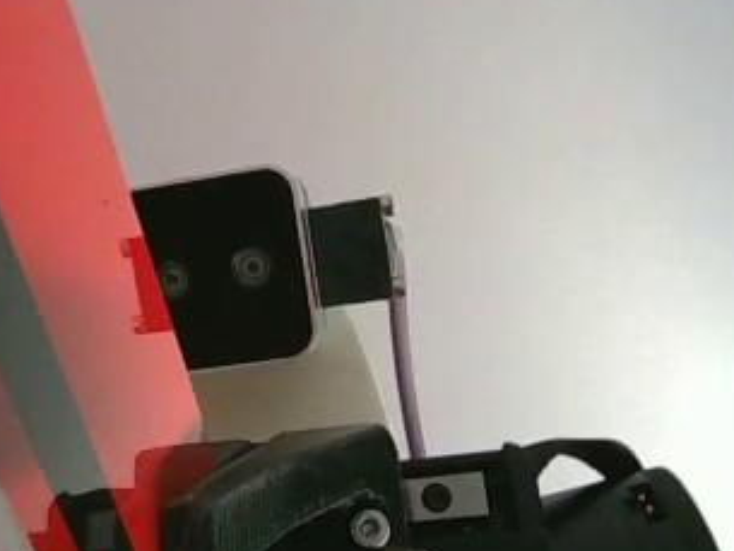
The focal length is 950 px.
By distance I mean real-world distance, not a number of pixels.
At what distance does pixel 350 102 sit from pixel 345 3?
6.8 cm

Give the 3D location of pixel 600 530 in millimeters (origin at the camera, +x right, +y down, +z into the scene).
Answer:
(58, 65, 250)

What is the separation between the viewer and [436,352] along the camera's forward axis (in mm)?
678

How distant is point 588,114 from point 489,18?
0.095 m

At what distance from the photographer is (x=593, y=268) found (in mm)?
683

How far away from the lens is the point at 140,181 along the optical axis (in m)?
0.652

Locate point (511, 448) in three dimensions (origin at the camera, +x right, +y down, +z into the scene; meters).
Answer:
(0.029, 0.035, 0.198)

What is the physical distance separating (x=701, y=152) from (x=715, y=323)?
4.65 inches

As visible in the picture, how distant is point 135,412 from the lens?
10.4 centimetres

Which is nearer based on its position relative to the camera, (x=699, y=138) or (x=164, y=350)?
(x=164, y=350)

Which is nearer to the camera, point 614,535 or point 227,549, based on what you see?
point 227,549

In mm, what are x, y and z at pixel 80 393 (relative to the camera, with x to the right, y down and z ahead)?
(-28, 11, 88)

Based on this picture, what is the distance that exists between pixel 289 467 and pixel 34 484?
6.7 centimetres

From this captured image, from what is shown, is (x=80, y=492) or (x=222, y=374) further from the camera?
(x=222, y=374)

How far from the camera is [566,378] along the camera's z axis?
687 mm

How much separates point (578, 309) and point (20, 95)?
0.626m

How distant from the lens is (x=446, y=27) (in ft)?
2.180

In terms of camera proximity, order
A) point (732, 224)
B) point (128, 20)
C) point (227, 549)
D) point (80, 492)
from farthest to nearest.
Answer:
1. point (732, 224)
2. point (128, 20)
3. point (227, 549)
4. point (80, 492)

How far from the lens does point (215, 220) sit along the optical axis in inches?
7.79

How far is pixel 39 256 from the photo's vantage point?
0.272ft

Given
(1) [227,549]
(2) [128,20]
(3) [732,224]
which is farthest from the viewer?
(3) [732,224]

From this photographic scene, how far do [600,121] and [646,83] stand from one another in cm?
4.0

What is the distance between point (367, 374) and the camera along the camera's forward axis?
210 mm
